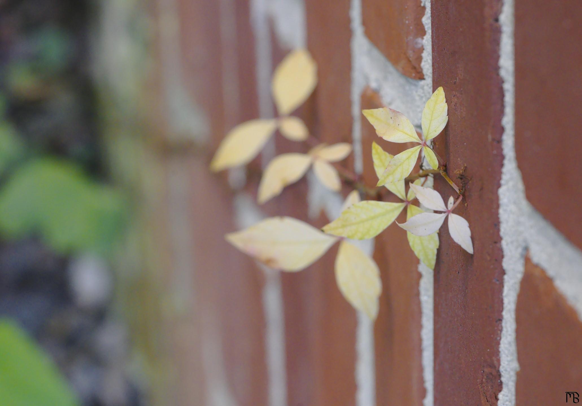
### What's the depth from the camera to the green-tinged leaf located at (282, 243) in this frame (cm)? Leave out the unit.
28.9

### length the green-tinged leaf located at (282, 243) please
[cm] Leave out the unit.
4.2

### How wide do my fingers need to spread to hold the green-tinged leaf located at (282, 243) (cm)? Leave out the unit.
2.1

